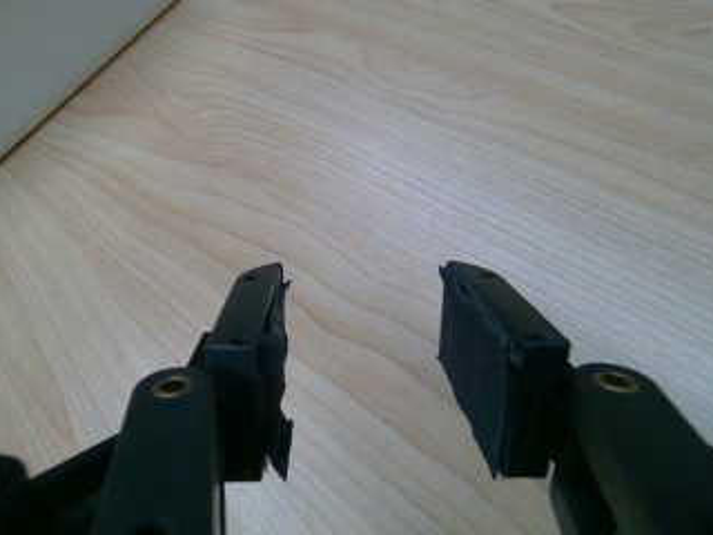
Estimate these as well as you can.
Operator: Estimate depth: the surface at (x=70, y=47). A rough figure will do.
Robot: 0.30 m
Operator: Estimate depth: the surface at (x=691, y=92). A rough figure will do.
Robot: 0.20 m
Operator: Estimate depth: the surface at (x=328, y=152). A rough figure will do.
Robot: 0.23 m
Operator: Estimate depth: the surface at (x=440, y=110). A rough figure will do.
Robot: 0.23 m
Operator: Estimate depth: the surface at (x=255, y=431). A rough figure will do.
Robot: 0.07 m
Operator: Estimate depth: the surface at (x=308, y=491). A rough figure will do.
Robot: 0.17 m
